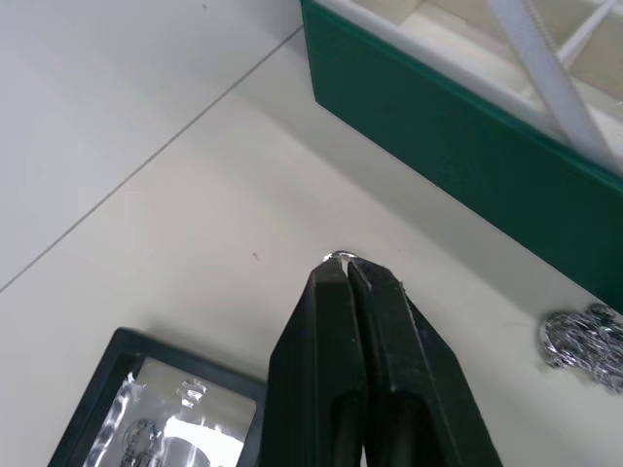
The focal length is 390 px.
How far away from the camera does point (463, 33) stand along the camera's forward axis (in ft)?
0.629

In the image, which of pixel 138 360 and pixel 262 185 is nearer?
pixel 138 360

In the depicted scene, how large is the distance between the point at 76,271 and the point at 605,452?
0.741 feet

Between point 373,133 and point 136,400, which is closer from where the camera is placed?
point 136,400

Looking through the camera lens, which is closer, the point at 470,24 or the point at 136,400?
the point at 136,400

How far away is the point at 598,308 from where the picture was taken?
0.470ft

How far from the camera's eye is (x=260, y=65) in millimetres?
213

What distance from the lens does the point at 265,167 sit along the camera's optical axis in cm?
18.9

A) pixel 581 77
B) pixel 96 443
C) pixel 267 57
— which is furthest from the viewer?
pixel 267 57

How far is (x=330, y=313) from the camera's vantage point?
0.226ft

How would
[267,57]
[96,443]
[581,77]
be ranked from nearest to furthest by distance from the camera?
[96,443] → [581,77] → [267,57]

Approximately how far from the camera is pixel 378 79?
0.147 metres

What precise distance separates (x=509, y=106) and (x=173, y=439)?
0.549 ft

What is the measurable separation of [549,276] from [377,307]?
11.8cm

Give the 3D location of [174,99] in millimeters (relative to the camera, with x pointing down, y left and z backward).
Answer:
(-73, 76, -212)

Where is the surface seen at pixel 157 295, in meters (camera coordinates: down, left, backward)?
(0.028, 0.069, -0.170)

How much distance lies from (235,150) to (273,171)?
0.024m

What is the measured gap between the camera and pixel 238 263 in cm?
17.2

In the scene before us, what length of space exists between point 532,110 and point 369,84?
6.4cm

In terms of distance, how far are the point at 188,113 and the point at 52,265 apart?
4.03 inches

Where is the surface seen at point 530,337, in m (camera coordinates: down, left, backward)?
(0.041, -0.084, -0.146)

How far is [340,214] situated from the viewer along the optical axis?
175 mm

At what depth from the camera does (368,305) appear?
71 mm
